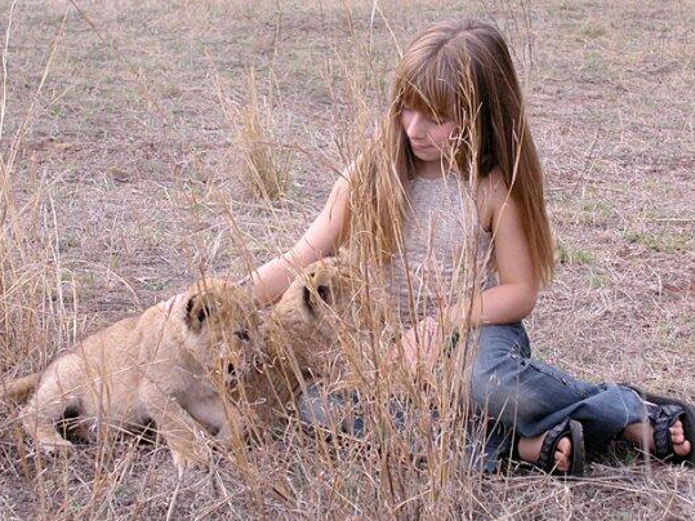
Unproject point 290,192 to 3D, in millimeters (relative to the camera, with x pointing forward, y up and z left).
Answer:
(5981, 333, 279)

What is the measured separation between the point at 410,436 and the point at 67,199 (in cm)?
358

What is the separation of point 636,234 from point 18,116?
153 inches

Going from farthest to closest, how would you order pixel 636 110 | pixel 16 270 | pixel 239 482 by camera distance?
pixel 636 110, pixel 16 270, pixel 239 482

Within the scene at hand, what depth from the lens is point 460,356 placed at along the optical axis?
2.51m

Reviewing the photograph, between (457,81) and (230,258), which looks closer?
(457,81)

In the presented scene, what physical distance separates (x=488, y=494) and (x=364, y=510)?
0.42 m

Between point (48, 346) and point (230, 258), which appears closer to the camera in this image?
point (48, 346)

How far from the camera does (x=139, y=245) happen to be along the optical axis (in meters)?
5.14

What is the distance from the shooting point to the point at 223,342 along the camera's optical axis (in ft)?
9.18

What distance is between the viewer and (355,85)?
2.63 meters

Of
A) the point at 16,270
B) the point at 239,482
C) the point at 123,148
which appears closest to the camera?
the point at 239,482

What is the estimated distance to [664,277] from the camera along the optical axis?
494 centimetres

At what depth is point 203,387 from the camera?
339cm

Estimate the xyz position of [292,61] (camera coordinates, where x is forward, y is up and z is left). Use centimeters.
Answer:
(914, 150, 42)

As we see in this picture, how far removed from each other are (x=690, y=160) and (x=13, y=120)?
13.0 ft

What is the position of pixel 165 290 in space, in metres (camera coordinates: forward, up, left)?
(4.61, -0.11, 0.69)

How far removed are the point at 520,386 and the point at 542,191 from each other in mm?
581

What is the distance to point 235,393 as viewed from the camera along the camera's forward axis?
10.9 ft

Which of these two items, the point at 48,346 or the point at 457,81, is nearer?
the point at 457,81

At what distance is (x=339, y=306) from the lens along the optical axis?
118 inches

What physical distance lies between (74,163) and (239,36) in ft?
12.6

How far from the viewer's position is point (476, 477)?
2.83 m
